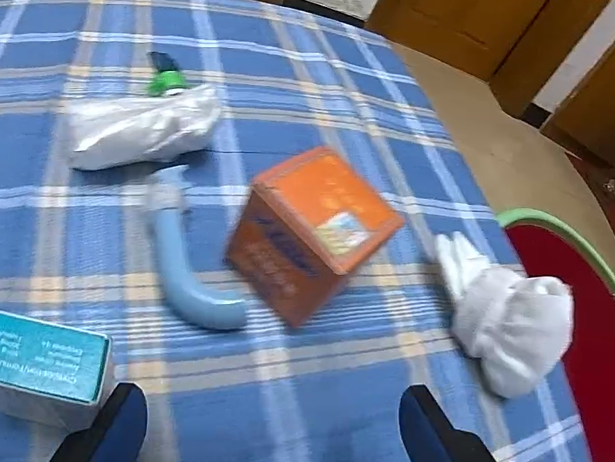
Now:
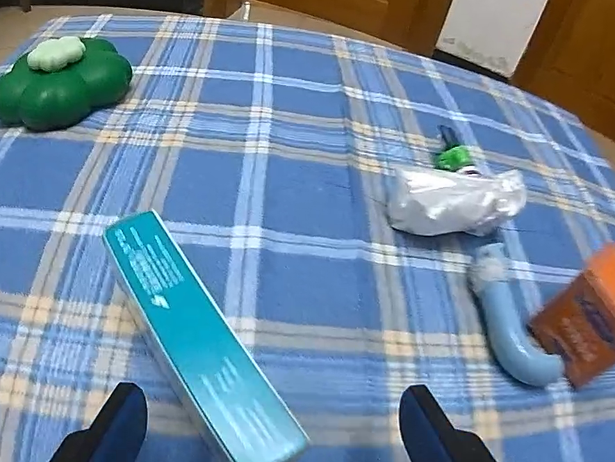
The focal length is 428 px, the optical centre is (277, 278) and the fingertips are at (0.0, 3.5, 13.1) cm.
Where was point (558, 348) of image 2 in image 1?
[256, 281]
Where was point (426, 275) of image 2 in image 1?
[97, 213]
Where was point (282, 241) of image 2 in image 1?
out of view
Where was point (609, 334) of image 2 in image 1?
[300, 259]
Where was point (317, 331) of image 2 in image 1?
out of view
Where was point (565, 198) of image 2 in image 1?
[329, 114]
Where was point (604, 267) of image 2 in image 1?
[292, 176]
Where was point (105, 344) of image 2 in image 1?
out of view
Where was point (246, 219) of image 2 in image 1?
out of view
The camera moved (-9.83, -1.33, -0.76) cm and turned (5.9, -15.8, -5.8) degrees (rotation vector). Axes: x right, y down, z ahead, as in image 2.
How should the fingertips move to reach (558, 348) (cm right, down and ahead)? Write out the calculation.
In image 1: (256, 281)
Lens distortion: too large to triangulate
Depth by eye ≈ 17.3 cm
Right of the camera ≈ 13.6 cm
Down from the camera ≈ 3.4 cm
From the fingertips = (right, down, depth) - fingertips = (13.6, 3.4, 17.3) - (0.0, 3.5, 13.1) = (13.6, -0.1, 4.2) cm
Is that point where the fingertips would close? no
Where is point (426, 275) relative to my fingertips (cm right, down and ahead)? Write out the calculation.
In image 1: (97, 213)
Lens distortion: too large to triangulate
Depth by eye ≈ 19.8 cm
Right of the camera ≈ 7.2 cm
Down from the camera ≈ -0.1 cm
From the fingertips = (right, down, depth) - fingertips = (7.2, -0.1, 19.8) - (0.0, 3.5, 13.1) = (7.2, -3.6, 6.7) cm
Is that point where the fingertips would close? no
